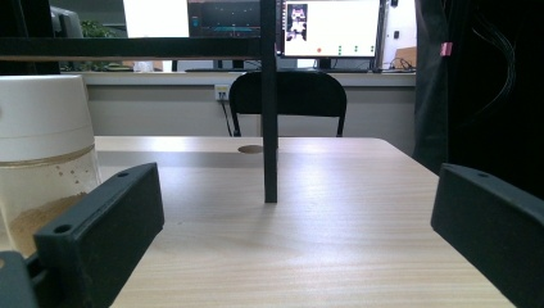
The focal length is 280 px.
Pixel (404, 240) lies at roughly 11.3 centimeters from the camera.
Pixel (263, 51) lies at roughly 12.0 centimeters from the camera.
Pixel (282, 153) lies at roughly 23.4 centimeters from the camera.
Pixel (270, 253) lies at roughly 10.4 centimeters from the camera.
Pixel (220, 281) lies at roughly 9.0 centimeters from the camera.
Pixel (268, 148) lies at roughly 13.3 centimeters from the camera.
